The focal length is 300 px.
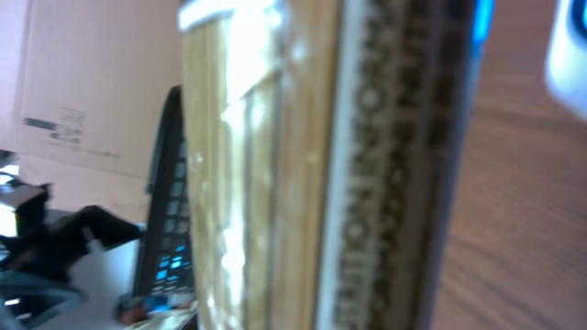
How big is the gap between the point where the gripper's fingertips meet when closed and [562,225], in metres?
0.163

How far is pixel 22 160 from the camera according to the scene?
2.662 feet

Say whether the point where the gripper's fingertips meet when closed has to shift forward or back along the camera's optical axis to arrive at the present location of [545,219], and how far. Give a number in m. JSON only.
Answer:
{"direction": "forward", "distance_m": 0.075}

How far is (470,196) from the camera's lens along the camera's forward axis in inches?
8.67

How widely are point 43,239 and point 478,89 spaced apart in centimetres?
47.3

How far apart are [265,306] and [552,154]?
0.198 m

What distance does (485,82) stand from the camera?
0.229 metres

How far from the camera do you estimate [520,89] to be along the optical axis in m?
0.201

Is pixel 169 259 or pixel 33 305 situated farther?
pixel 169 259

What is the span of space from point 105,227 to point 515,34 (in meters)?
0.485

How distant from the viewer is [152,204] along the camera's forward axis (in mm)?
523

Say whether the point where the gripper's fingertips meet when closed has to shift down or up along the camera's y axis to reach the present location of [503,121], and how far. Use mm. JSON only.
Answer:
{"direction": "up", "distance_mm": 64}

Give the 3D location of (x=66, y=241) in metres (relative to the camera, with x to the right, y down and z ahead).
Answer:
(-0.279, 0.097, 0.366)

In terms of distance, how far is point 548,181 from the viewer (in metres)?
0.173

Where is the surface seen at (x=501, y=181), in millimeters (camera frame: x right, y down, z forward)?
(143, 12, 200)

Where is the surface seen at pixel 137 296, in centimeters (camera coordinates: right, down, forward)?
(-29.5, 25.5, 56.6)

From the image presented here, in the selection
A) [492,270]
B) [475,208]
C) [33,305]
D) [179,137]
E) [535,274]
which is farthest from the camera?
[179,137]

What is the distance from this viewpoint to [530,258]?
0.173 meters

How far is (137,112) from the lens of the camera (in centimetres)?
84.3

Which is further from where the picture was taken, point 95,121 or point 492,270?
point 95,121

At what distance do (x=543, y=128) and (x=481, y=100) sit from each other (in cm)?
5.6

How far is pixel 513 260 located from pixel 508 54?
146 millimetres

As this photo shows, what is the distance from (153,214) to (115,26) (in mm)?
565

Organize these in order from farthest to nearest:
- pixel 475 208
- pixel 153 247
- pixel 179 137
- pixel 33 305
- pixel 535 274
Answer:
pixel 153 247
pixel 179 137
pixel 33 305
pixel 475 208
pixel 535 274

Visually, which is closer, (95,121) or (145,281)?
(145,281)

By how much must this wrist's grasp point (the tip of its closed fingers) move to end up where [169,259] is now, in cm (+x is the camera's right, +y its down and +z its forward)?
(-23.5, 15.2, 47.8)

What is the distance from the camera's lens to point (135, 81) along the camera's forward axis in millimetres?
823
